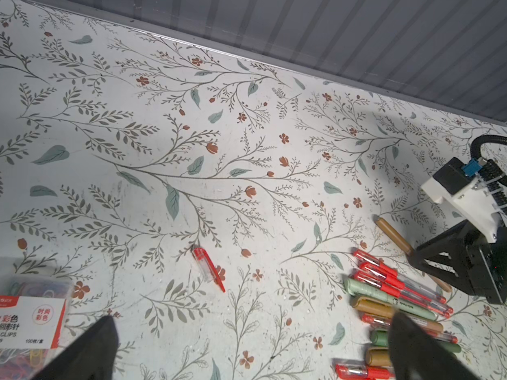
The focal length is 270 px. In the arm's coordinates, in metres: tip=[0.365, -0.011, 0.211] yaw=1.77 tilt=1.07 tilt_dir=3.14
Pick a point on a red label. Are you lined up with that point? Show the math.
Red label: pixel (3, 302)
Spot straight below the gripper: (178, 346)
Gap right in the image ≈ -0.134 m
Gap up in the image ≈ 0.025 m
Image right, in the arm's axes = (cos(yaw), sin(yaw)) = (cos(1.77), sin(1.77)) = (-0.198, 0.980)
Image up, in the arm's axes = (-sin(yaw), cos(yaw)) = (-0.980, -0.198)
Move = gap right · image right + gap up · image up = -0.134 · (-0.198, 0.980) + 0.025 · (-0.980, -0.198) = (0.002, -0.136) m
New position = tip + move = (0.365, -0.011) + (0.002, -0.136) = (0.367, -0.147) m
Length of the move = √(0.002² + (-0.136)²) = 0.136 m
Lined up (within 0.02 m)? 0.136 ≥ 0.02, so no
